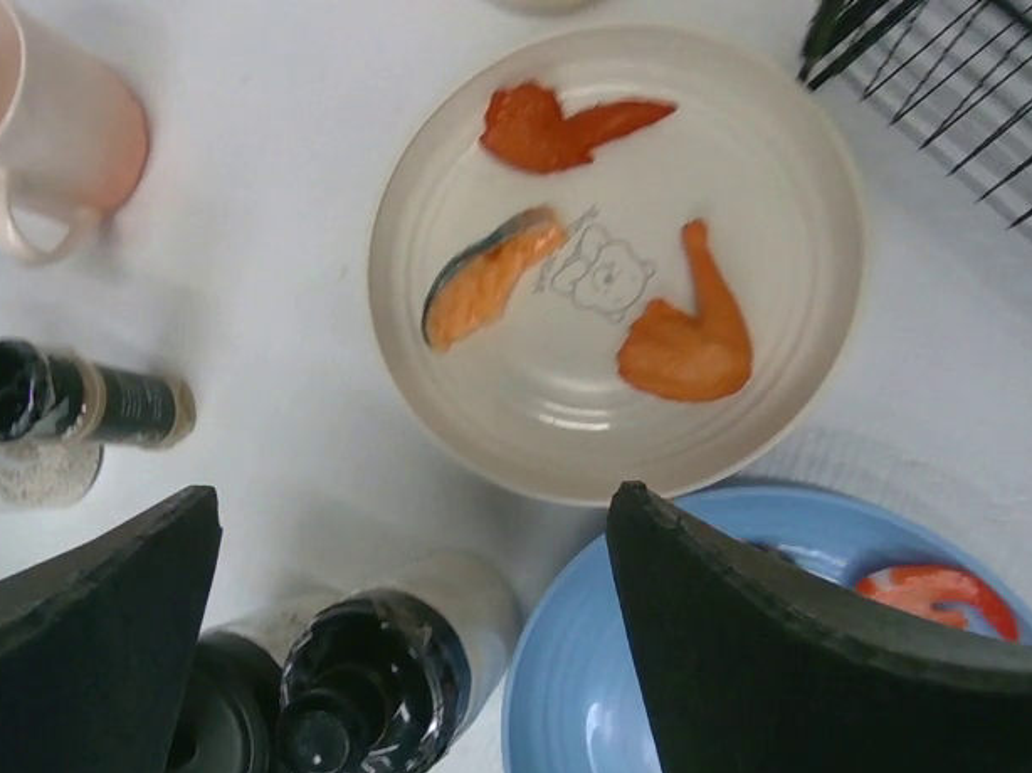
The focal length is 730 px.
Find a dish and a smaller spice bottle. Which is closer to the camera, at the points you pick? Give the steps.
Dish: at (520, 399), depth ≈ 32.0 cm
Smaller spice bottle: at (34, 394), depth ≈ 27.3 cm
Depths: 27.3 < 32.0
Closer: smaller spice bottle
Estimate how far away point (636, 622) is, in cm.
12.9
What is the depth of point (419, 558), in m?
0.33
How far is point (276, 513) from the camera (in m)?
0.36
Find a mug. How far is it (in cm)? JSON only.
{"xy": [10, 116], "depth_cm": 30.9}
